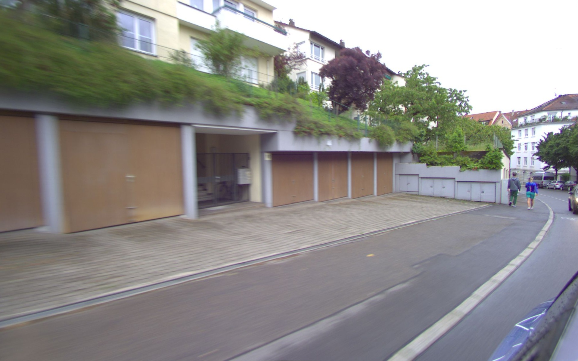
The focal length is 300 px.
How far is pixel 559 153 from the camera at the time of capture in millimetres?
46897

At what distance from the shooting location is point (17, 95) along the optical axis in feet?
17.9

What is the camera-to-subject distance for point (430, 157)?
19042mm

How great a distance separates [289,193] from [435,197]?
34.9 feet

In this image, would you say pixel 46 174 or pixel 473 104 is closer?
pixel 46 174

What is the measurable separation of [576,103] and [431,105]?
7220cm

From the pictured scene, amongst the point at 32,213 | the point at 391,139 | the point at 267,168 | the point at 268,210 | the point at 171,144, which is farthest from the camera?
the point at 391,139

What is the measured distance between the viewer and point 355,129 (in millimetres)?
14426

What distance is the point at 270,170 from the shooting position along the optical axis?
37.0 feet

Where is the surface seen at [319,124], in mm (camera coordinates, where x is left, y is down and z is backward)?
(-1400, -2026, -12085)

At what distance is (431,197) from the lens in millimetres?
17499

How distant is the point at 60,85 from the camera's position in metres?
5.67

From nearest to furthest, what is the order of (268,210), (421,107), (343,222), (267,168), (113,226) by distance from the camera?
1. (113,226)
2. (343,222)
3. (268,210)
4. (267,168)
5. (421,107)

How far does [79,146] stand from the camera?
6.35 m

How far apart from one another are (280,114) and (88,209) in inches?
243

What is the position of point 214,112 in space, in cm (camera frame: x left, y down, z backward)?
(201, -178, -851)

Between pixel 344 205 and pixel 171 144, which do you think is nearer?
pixel 171 144

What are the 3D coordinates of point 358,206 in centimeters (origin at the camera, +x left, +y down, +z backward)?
(-309, 118, -1252)

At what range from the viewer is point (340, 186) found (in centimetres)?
1501

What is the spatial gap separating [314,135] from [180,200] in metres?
6.03

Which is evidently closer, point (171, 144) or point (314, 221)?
point (171, 144)

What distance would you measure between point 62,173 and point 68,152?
42 centimetres

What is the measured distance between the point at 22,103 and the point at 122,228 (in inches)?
116
